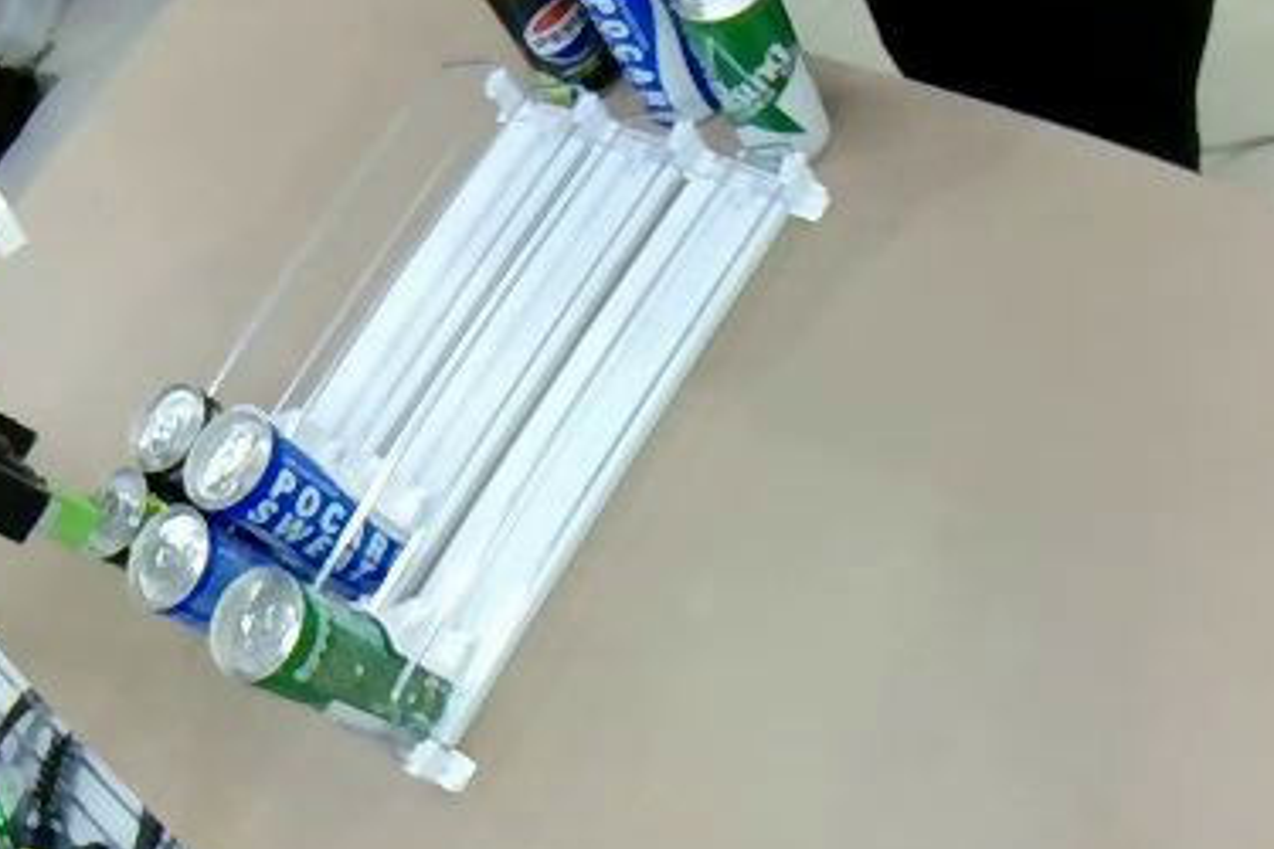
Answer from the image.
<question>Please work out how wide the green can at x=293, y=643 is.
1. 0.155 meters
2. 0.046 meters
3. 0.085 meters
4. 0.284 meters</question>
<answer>2</answer>
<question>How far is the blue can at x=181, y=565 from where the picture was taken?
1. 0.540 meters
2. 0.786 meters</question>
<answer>1</answer>
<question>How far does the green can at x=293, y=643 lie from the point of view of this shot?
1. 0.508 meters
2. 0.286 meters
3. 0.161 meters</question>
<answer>1</answer>
